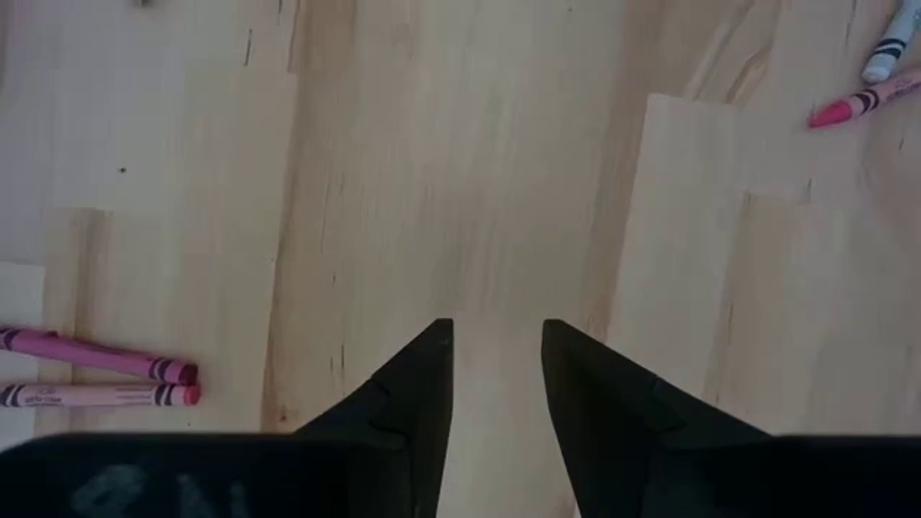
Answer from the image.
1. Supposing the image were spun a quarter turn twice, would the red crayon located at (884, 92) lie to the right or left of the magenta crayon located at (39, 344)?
Left.
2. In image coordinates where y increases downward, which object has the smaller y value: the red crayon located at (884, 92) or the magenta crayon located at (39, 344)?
The red crayon.
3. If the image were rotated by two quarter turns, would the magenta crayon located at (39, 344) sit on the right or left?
Right.
